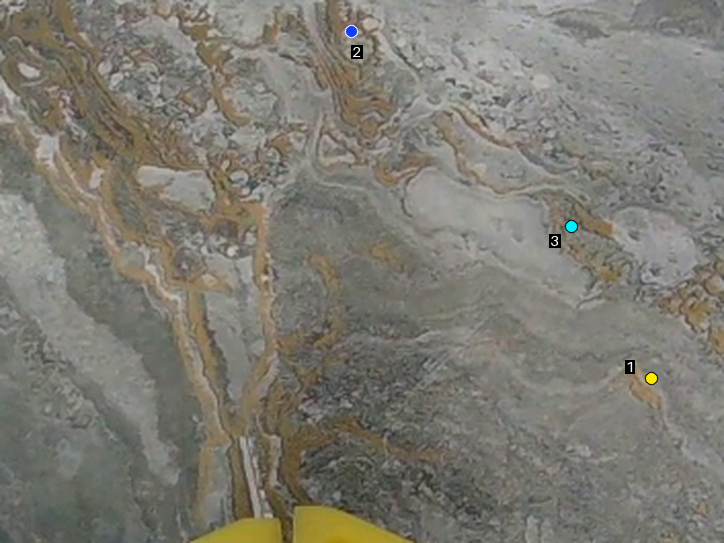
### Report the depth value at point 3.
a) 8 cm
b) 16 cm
b

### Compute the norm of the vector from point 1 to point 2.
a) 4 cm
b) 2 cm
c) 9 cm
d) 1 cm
c

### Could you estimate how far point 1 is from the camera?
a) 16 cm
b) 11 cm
a

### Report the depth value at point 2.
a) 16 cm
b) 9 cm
a

